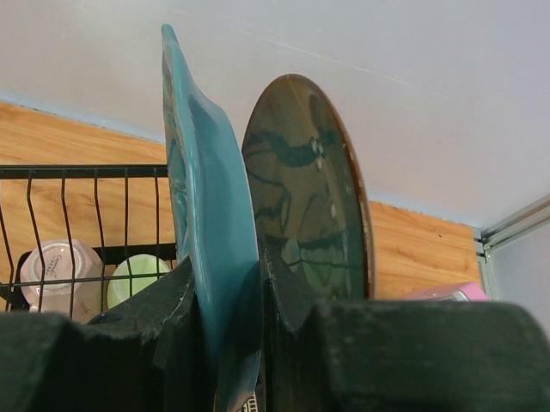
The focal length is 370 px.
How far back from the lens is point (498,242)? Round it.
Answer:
Point (498,242) appears at a camera distance of 71 cm.
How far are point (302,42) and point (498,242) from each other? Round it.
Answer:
The distance from point (302,42) to point (498,242) is 54 cm.
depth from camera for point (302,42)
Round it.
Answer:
Measured from the camera, point (302,42) is 44 cm away.
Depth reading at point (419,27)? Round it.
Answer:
The photo places point (419,27) at a depth of 41 cm.
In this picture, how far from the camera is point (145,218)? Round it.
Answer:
The estimated depth of point (145,218) from the camera is 54 cm.
